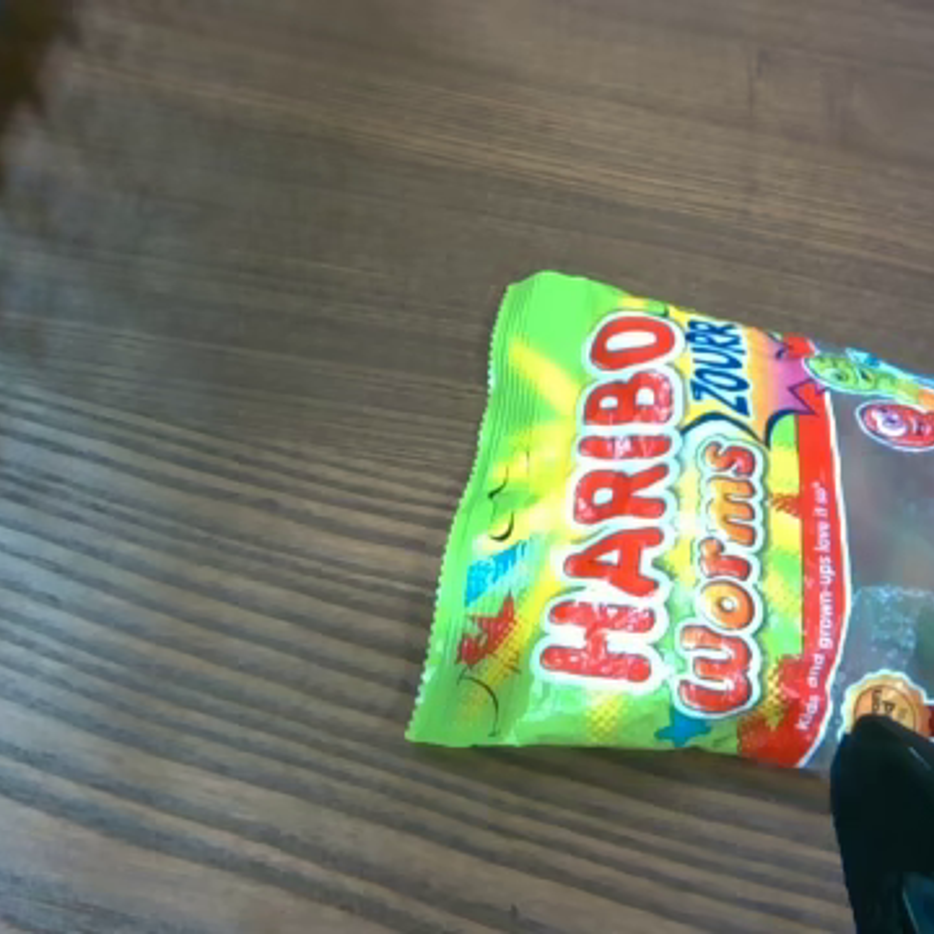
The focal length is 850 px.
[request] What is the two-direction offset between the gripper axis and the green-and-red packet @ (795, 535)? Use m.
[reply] right by 0.086 meters; down by 0.022 meters
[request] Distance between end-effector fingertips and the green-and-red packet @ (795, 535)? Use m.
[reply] about 0.125 meters
